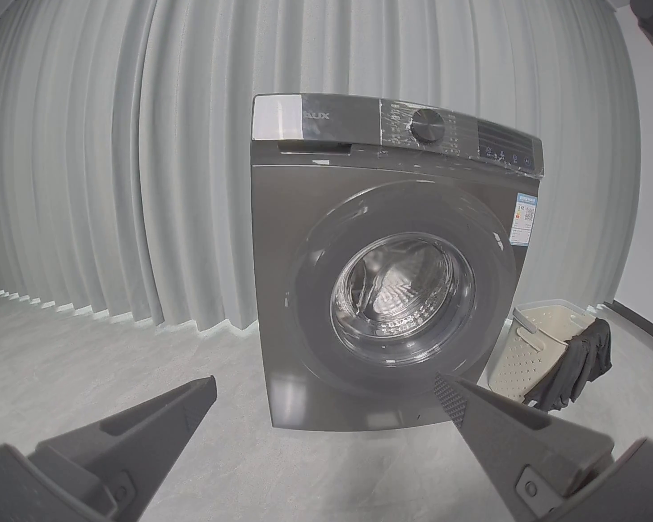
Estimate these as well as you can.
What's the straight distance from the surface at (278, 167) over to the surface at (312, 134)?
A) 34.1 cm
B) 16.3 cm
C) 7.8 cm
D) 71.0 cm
C
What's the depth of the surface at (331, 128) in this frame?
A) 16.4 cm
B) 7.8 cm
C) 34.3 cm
C
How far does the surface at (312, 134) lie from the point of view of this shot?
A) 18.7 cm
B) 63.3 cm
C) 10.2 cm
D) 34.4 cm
D
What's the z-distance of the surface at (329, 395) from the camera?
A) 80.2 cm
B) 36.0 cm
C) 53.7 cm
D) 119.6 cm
C
